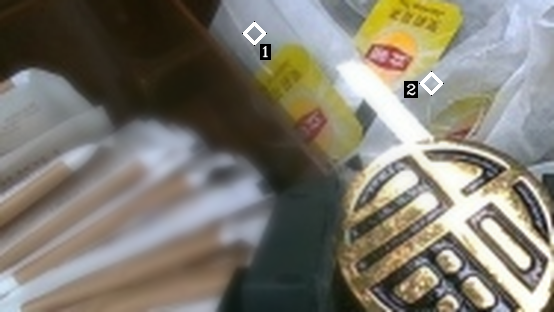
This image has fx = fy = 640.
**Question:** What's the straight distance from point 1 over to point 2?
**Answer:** About 5.6 cm.

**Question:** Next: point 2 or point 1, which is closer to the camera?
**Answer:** Point 2.

